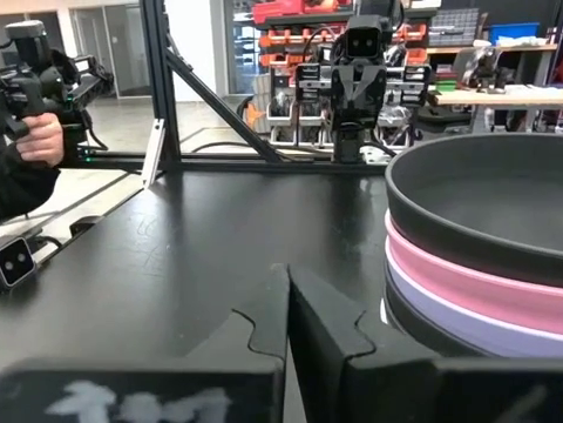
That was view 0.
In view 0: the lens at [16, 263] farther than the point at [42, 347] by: 8.0 cm
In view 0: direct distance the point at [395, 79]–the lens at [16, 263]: 53.4 cm
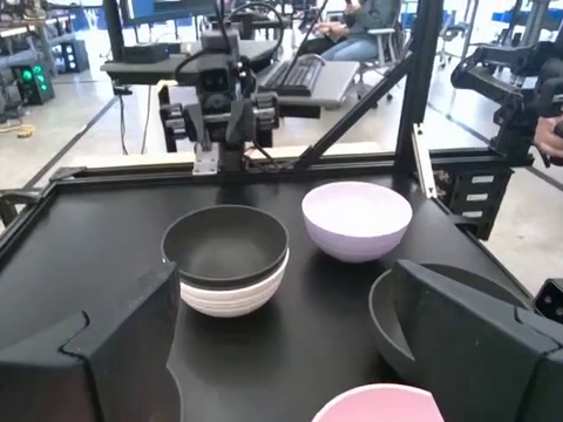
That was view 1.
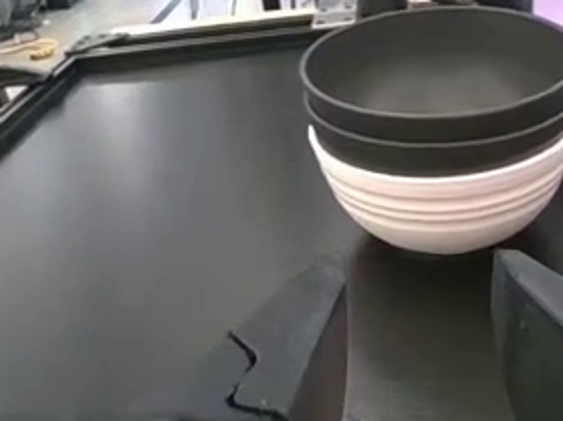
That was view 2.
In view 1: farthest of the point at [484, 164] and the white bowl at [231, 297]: the point at [484, 164]
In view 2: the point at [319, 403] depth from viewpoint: 7.7 cm
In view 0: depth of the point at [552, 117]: 345.9 cm
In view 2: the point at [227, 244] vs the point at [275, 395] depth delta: 36.1 cm
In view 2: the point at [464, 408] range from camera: 28.2 cm
